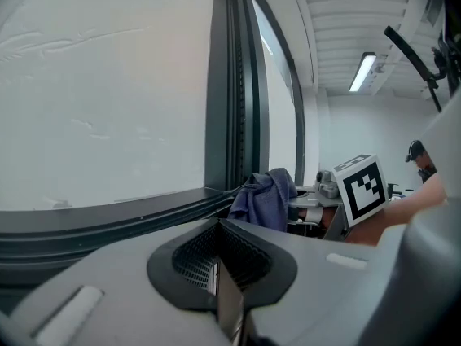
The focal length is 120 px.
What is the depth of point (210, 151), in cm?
23.6
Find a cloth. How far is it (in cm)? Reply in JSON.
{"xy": [260, 203], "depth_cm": 15.3}
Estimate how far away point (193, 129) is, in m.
0.223
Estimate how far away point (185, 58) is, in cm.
19.2
